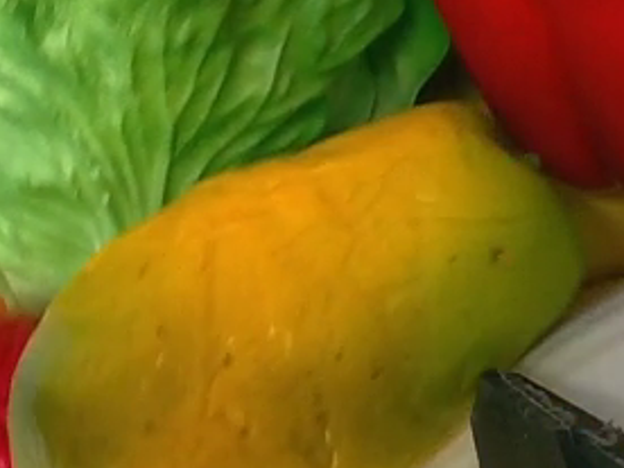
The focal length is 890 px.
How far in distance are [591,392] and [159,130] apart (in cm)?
8.7

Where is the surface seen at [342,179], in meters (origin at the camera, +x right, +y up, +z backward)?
(0.005, 0.008, -0.140)

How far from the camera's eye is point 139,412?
0.429 feet

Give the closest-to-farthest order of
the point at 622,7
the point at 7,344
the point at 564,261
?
the point at 622,7
the point at 564,261
the point at 7,344

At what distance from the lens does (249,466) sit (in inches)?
5.14

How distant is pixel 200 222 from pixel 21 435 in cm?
4.6

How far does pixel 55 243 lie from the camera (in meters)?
0.189

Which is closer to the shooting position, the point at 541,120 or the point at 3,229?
the point at 541,120

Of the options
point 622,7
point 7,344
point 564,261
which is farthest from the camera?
point 7,344

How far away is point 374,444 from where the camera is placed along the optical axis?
5.37 inches

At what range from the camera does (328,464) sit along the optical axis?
134 mm

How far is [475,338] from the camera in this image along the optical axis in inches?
5.52

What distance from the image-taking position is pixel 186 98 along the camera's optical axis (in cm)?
15.9

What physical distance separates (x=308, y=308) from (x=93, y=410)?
0.037m

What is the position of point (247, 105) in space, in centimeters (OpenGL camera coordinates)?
(-1.2, 2.3, -16.1)

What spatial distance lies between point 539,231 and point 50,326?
0.267 ft

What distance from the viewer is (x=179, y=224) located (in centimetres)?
14.3

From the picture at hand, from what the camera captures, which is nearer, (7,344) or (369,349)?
(369,349)

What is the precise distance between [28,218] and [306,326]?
0.274 feet

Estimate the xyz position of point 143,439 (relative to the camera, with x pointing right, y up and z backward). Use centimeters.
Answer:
(-2.5, -3.1, -13.0)

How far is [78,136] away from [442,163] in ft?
0.222

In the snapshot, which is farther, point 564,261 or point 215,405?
point 564,261

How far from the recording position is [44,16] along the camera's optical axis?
0.148 m
